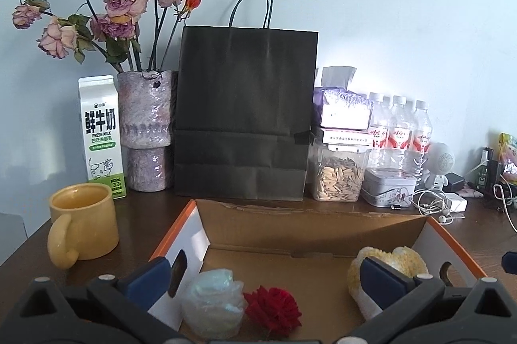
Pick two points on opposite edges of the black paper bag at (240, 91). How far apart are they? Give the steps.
Real size ≈ 24.7 cm
Edge pixels: (177, 86), (312, 97)
Apparent size = sqrt((312 - 177)^2 + (97 - 86)^2) = 135 px
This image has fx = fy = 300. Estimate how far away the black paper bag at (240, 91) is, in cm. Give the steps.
Distance = focal length * real size / apparent size = 300 * 24.7 / 135 = 54.9 cm
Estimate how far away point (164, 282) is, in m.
0.12
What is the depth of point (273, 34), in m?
0.49
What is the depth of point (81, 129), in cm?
45.2
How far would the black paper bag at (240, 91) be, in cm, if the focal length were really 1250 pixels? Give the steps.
Distance = focal length * real size / apparent size = 1250 * 24.7 / 135 = 228.7 cm
